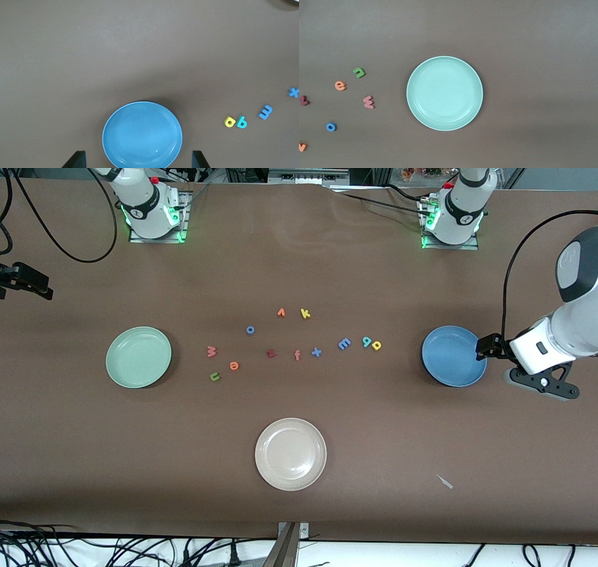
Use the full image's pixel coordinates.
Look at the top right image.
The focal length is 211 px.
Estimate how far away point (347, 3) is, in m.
0.526
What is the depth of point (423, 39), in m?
0.539
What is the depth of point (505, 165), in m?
0.609
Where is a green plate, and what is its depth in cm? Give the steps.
Location: (444, 92)
Edges: (406, 93), (483, 93)
Apparent size = 483 - 406 = 77 px
Physical size ≈ 19.9 cm
Distance = focal length × physical size / apparent size = 211 × 19.9 / 77 = 54.5 cm
